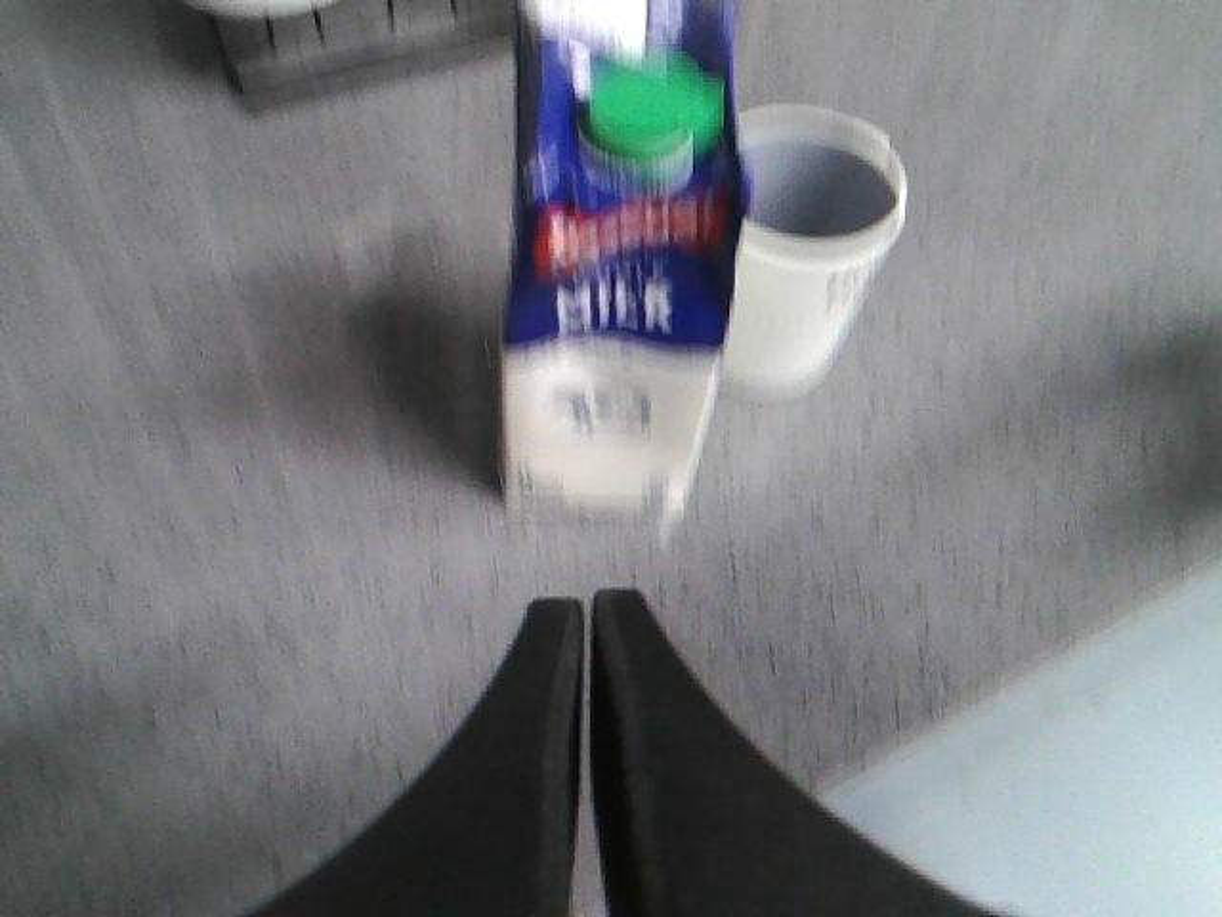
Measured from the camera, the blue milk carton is 245 mm away.
